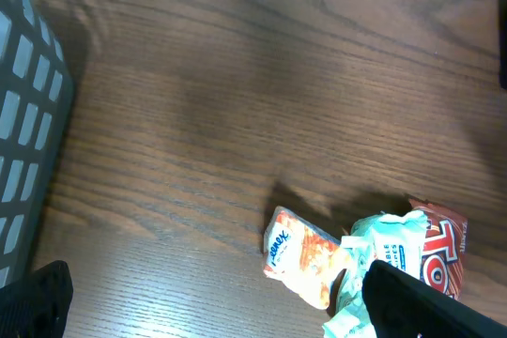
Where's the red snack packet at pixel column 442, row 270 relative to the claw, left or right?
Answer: right
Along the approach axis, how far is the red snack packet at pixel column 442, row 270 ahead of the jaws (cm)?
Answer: 11 cm
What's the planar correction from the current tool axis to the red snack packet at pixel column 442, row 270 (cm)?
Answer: right: 18 cm / down: 10 cm
